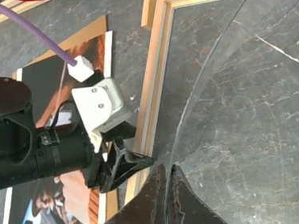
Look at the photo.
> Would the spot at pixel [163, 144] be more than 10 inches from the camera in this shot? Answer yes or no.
yes
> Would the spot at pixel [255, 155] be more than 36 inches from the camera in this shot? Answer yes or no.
no
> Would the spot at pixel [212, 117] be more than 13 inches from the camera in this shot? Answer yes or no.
yes
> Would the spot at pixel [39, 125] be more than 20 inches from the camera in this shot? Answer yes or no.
yes
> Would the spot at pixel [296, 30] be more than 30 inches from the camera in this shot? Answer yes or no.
no
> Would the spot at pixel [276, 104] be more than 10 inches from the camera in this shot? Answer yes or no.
yes
